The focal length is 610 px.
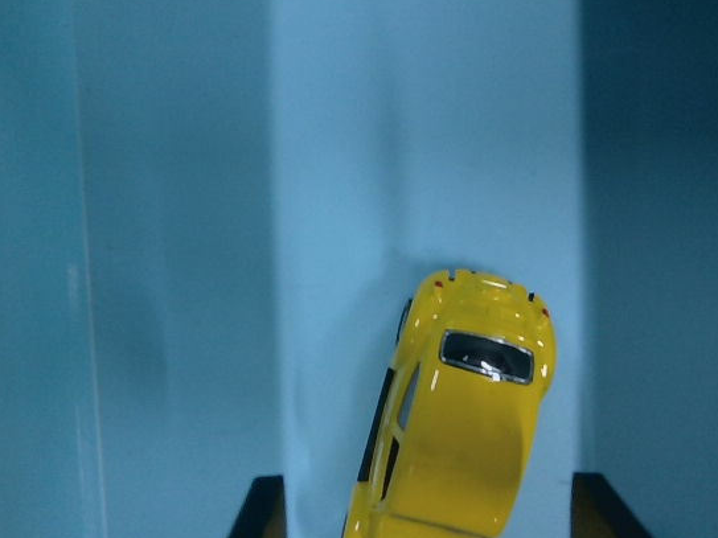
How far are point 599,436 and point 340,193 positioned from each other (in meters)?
0.12

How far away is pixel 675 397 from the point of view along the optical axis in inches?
7.71

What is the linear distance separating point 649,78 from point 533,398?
4.18 inches

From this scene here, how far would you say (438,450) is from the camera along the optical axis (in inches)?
6.43

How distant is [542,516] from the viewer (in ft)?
0.45

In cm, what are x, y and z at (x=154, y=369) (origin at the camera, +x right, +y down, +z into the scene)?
(-6.5, 3.2, 19.8)

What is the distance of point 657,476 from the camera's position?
7.81 inches

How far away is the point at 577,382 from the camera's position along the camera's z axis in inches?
7.72

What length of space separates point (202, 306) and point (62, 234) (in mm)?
49

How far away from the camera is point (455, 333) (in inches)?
6.56

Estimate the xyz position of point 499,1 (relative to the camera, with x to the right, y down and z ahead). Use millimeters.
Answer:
(43, -82, 186)

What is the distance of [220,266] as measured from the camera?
19.5 cm

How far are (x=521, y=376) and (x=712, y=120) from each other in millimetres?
103

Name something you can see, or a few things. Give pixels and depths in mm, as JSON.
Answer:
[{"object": "bin", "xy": [168, 228], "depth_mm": 194}]

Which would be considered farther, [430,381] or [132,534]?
[132,534]

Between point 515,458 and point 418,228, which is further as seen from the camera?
point 418,228

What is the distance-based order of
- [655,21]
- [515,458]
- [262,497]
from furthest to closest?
[655,21] > [515,458] > [262,497]

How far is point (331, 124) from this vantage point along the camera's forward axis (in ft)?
0.62
